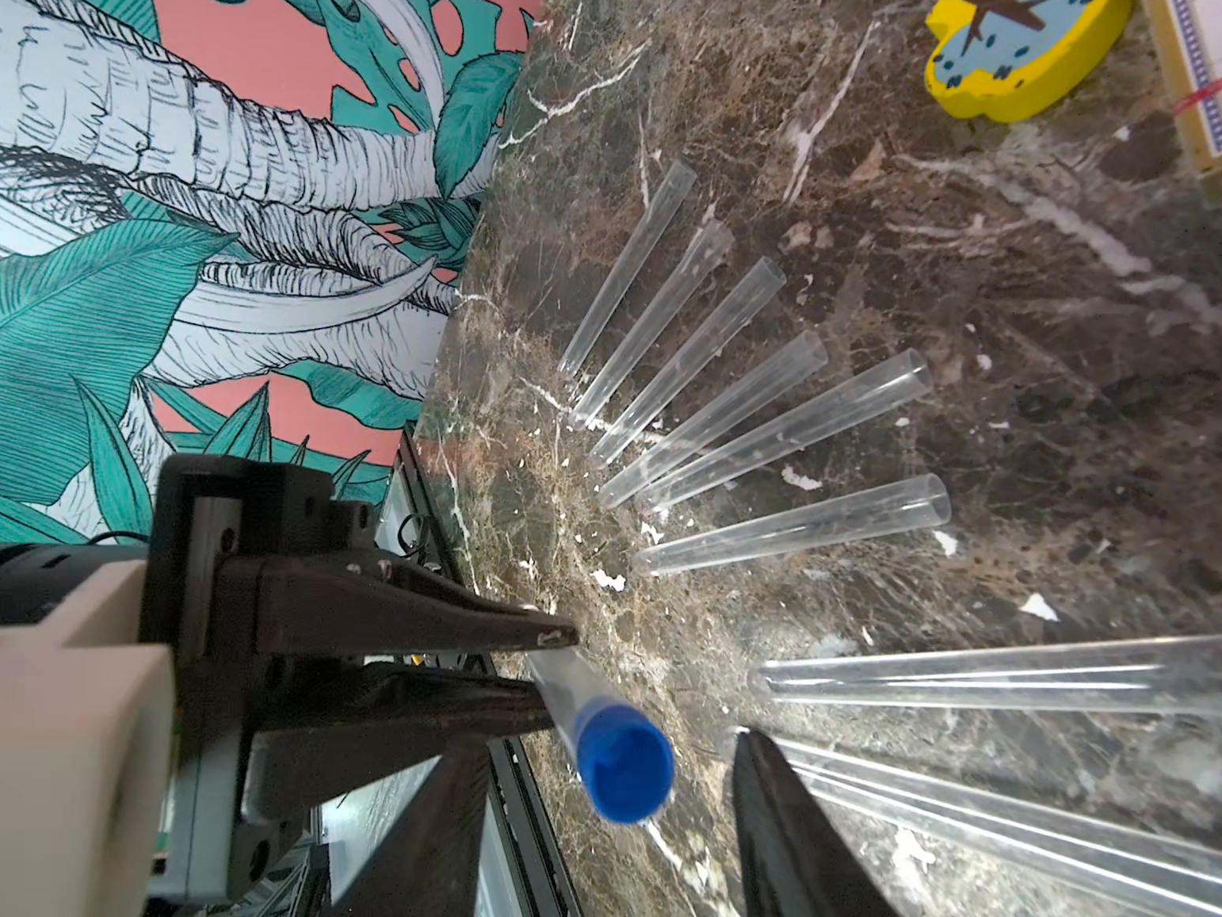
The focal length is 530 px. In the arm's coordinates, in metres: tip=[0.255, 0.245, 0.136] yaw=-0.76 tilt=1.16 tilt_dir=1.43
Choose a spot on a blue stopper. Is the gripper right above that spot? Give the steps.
Blue stopper: pixel (626, 763)
Going straight down, the gripper lands at: (604, 759)
Offset right in the image ≈ 0.006 m
Offset up in the image ≈ 0.000 m
Image right, in the arm's axes = (cos(yaw), sin(yaw)) = (cos(-0.76), sin(-0.76)) = (0.725, -0.689)
Image up, in the arm's axes = (-sin(yaw), cos(yaw)) = (0.689, 0.725)
Move = offset right × image right + offset up × image up = 0.006 × (0.725, -0.689) + 0.000 × (0.689, 0.725) = (0.004, -0.004) m
New position = tip + move = (0.255, 0.245) + (0.004, -0.004) = (0.259, 0.241) m
Length of the move = √(0.004² + (-0.004)²) = 0.006 m
Lined up (within 0.02 m)? 0.006 < 0.02, so yes
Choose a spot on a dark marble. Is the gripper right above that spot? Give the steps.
Dark marble: pixel (1139, 429)
Going straight down, the gripper lands at: (604, 759)
Offset right in the image ≈ 0.068 m
Offset up in the image ≈ 0.070 m
Image right, in the arm's axes = (cos(yaw), sin(yaw)) = (cos(-0.76), sin(-0.76)) = (0.725, -0.689)
Image up, in the arm's axes = (-sin(yaw), cos(yaw)) = (0.689, 0.725)
Move = offset right × image right + offset up × image up = 0.068 × (0.725, -0.689) + 0.070 × (0.689, 0.725) = (0.098, 0.004) m
New position = tip + move = (0.255, 0.245) + (0.098, 0.004) = (0.353, 0.249) m
Length of the move = √(0.098² + 0.004²) = 0.098 m
Lined up (within 0.02 m)? 0.098 ≥ 0.02, so no
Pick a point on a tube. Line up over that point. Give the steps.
Tube: pixel (906, 506)
Going straight down, the gripper lands at: (604, 759)
Offset right in the image ≈ 0.008 m
Offset up in the image ≈ 0.064 m
Image right, in the arm's axes = (cos(yaw), sin(yaw)) = (cos(-0.76), sin(-0.76)) = (0.725, -0.689)
Image up, in the arm's axes = (-sin(yaw), cos(yaw)) = (0.689, 0.725)
Move = offset right × image right + offset up × image up = 0.008 × (0.725, -0.689) + 0.064 × (0.689, 0.725) = (0.050, 0.041) m
New position = tip + move = (0.255, 0.245) + (0.050, 0.041) = (0.305, 0.286) m
Length of the move = √(0.050² + 0.041²) = 0.065 m
Lined up already (within 0.02 m)? 0.065 ≥ 0.02, so no
